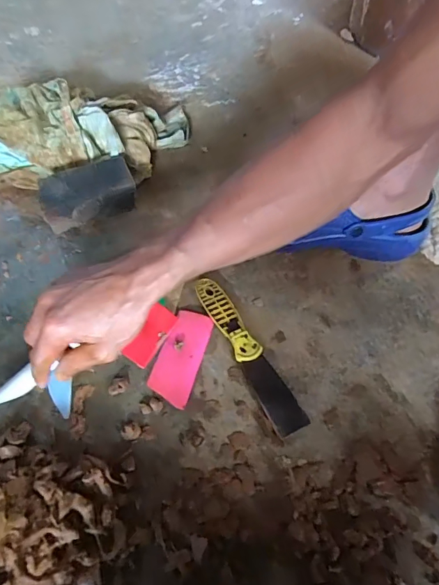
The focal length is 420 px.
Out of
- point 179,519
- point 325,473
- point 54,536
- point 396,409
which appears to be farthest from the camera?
point 396,409

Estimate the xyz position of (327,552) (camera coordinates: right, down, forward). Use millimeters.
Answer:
(89, 220, 362)

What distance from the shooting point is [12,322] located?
0.461m

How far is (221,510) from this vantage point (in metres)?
0.376

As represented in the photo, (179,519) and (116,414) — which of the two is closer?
(179,519)

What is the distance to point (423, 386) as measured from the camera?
469 mm

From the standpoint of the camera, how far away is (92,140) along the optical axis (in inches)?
21.85

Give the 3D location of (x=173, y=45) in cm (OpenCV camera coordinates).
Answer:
(-8.9, -44.9, 76.2)

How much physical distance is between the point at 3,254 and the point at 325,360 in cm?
41.2

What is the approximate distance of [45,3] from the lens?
2.735 ft

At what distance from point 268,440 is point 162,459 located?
0.347ft

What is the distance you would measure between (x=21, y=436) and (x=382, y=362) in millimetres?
383

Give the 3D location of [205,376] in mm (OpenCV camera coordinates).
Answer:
(-18, 91, 449)

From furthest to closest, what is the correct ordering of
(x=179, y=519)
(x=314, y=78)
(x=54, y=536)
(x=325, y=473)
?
(x=314, y=78), (x=325, y=473), (x=179, y=519), (x=54, y=536)

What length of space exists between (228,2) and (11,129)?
22.28 inches

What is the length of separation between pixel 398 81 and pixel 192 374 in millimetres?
311

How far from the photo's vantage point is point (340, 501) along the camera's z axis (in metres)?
0.393

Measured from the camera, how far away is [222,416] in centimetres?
42.9

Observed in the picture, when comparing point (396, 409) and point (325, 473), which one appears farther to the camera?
point (396, 409)

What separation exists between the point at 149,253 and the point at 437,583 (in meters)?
0.372

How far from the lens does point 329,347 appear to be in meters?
0.481

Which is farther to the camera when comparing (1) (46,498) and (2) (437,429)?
(2) (437,429)

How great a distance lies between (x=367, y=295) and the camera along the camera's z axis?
52.0 centimetres
